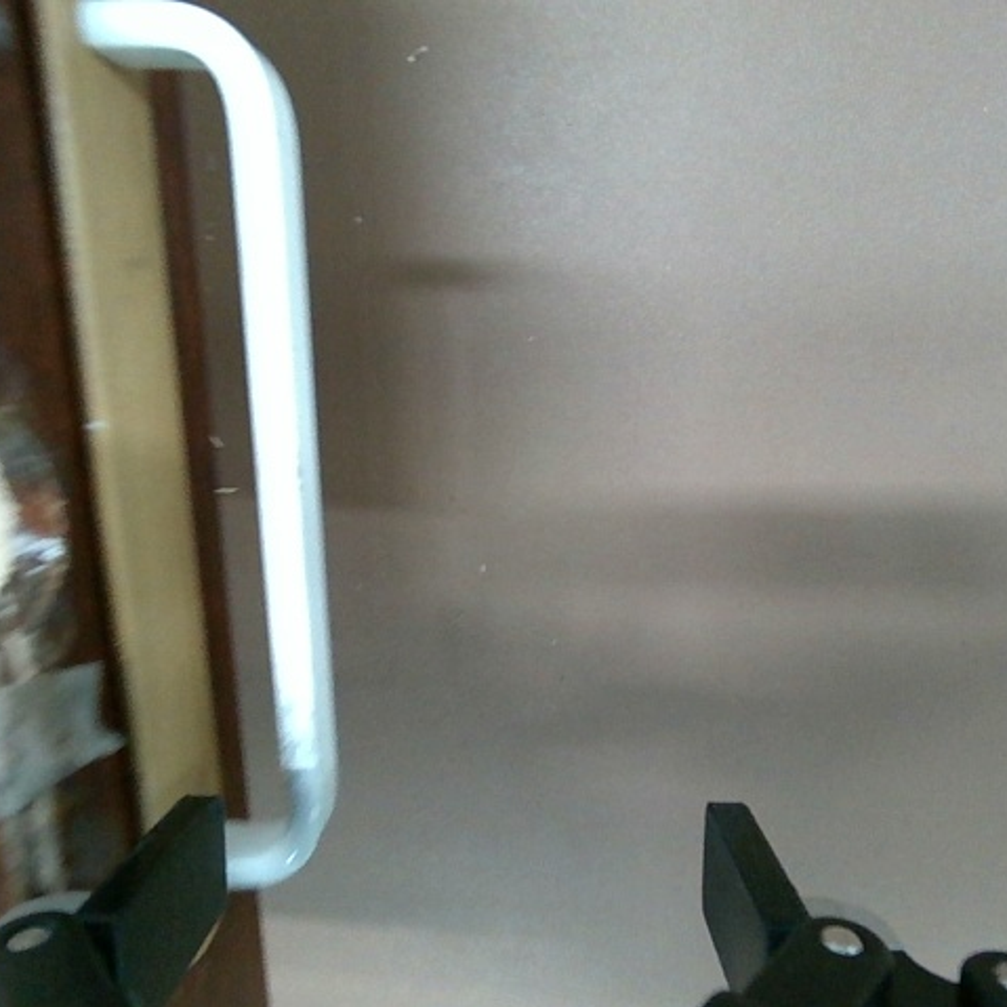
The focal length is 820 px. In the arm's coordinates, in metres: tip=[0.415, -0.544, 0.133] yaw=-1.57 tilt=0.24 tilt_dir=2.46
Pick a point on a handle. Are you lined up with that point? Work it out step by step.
Handle: at (139, 32)
Going straight down, the gripper lands at: (546, 580)
Error right in the picture ≈ -0.050 m
Error up in the picture ≈ 0.146 m
Picture right, in the arm's axes = (cos(yaw), sin(yaw)) = (cos(-1.57), sin(-1.57)) = (0.001, -1.000)
Picture up, in the arm's axes = (-sin(yaw), cos(yaw)) = (1.000, 0.001)
Move = error right × picture right + error up × picture up = -0.050 × (0.001, -1.000) + 0.146 × (1.000, 0.001) = (0.146, 0.050) m
New position = tip + move = (0.415, -0.544) + (0.146, 0.050) = (0.561, -0.494) m
Distance to move = √(0.146² + 0.050²) = 0.154 m
Lined up (within 0.02 m)? 0.154 ≥ 0.02, so no
